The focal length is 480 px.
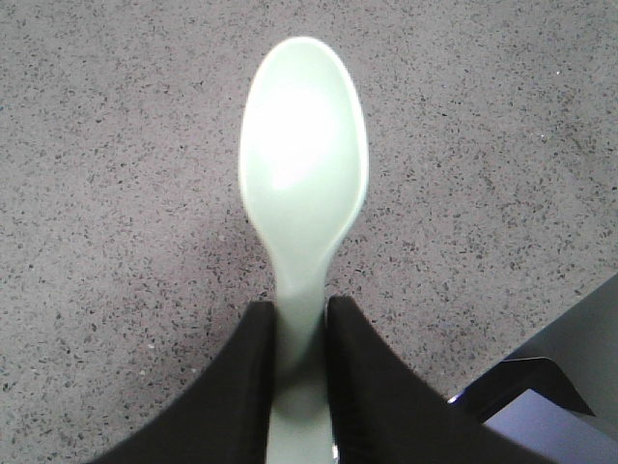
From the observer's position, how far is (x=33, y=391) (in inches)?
9.78

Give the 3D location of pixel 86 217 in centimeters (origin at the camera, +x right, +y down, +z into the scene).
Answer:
(-12.4, 0.3, 28.1)

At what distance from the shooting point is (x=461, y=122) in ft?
1.017

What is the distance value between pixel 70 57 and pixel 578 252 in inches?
13.40

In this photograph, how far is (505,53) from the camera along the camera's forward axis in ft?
1.078

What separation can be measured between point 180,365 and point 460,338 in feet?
0.500

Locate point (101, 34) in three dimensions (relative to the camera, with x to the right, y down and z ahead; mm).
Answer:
(-132, -119, 324)

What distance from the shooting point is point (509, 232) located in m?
0.286

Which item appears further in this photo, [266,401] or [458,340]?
[458,340]

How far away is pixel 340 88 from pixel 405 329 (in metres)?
0.183

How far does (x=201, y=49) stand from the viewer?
32.3cm

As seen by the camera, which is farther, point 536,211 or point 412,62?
point 412,62

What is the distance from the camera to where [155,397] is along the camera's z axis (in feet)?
0.818

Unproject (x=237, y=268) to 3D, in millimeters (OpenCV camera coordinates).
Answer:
(-35, 32, 273)

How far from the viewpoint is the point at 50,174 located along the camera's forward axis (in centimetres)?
28.9

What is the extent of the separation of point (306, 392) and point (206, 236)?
0.179 m

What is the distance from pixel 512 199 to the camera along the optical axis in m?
0.293

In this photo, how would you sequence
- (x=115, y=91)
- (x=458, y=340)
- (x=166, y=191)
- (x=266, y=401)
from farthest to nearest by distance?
1. (x=115, y=91)
2. (x=166, y=191)
3. (x=458, y=340)
4. (x=266, y=401)

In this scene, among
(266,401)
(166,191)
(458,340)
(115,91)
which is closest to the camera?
(266,401)

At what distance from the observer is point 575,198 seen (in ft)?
0.966

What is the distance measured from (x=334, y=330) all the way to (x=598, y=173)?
271mm

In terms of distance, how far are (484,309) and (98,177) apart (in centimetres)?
23.7

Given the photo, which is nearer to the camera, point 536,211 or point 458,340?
point 458,340
